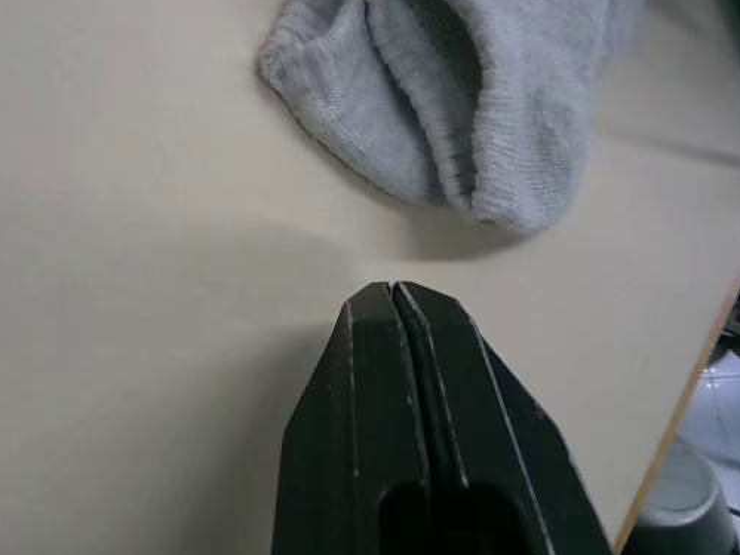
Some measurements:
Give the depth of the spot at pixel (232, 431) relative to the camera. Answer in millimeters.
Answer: From the lens, the spot at pixel (232, 431) is about 91 millimeters away.
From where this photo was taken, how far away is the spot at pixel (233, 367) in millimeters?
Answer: Seen from the camera, the spot at pixel (233, 367) lies at a depth of 94 millimeters.
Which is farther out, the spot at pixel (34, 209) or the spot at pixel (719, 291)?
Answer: Of the spot at pixel (34, 209) and the spot at pixel (719, 291), the more distant from the viewpoint is the spot at pixel (719, 291).
